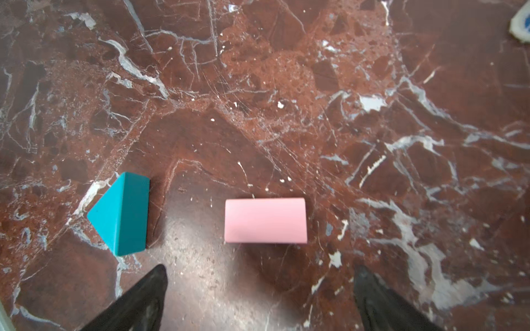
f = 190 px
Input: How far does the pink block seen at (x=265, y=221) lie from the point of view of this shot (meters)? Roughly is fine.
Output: That's 0.14 meters.
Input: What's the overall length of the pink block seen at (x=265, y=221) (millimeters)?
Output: 60 millimeters or so.
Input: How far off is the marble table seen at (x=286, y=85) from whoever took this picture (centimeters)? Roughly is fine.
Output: It's 18 centimeters away.
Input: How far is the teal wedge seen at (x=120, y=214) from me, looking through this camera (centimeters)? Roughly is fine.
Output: Somewhere near 14 centimeters.
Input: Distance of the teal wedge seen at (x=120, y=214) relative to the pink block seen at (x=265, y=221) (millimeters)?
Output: Roughly 107 millimeters in a straight line.
